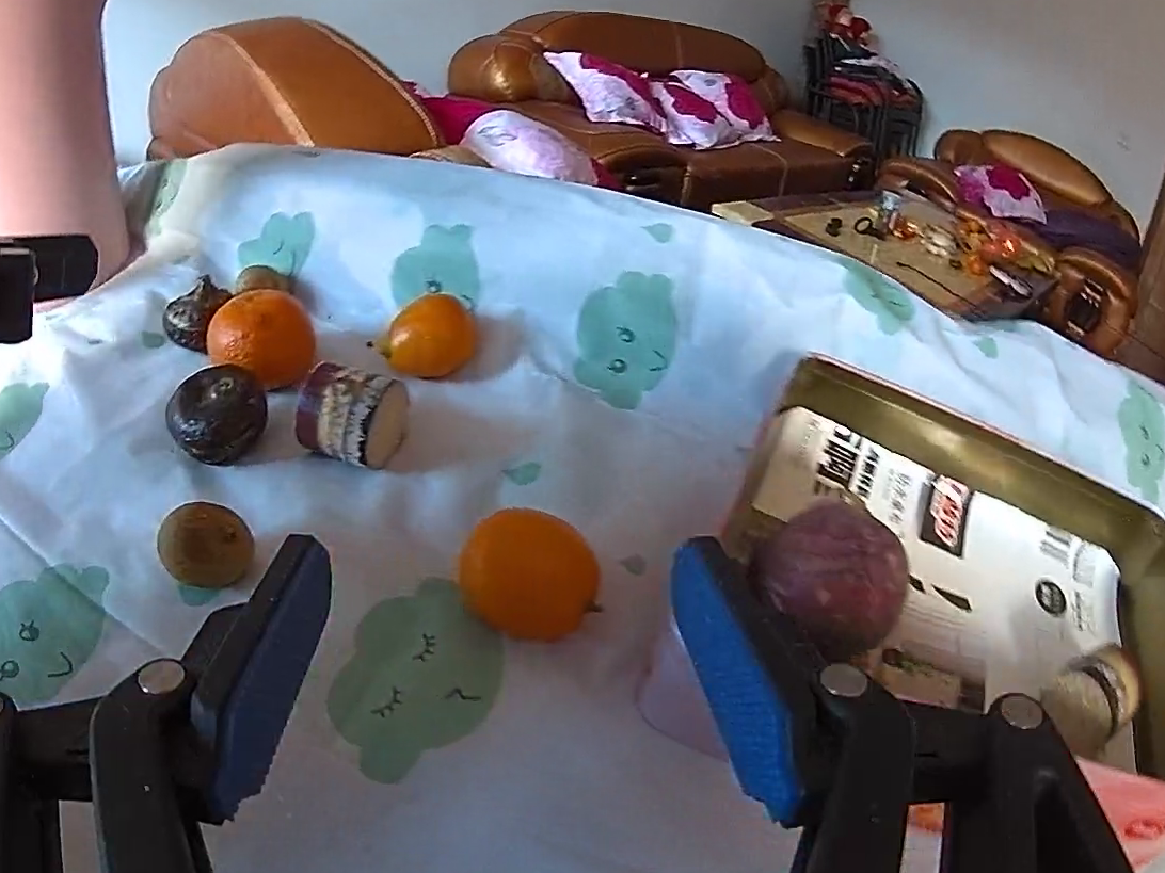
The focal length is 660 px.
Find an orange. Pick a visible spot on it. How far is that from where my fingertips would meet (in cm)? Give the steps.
Where the fingertips would meet: at (502, 558), depth ≈ 12.9 cm
Orange: at (528, 574), depth ≈ 17.0 cm
Ahead = object depth - fingertip depth = 17.0 - 12.9 = 4.1 cm
Right of the fingertips ≈ 0.7 cm
Down from the fingertips ≈ 1.6 cm
Total distance = sqrt(ahead^2 + right^2 + down^2) = sqrt(4.1^2 + 0.7^2 + 1.6^2) = 4.5 cm
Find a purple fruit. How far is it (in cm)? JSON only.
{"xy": [836, 568], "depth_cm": 14.6}
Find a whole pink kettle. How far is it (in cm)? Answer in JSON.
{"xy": [0, 20], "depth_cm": 22.1}
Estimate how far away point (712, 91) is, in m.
2.646
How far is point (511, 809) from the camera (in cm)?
13.2
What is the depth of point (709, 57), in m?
2.892
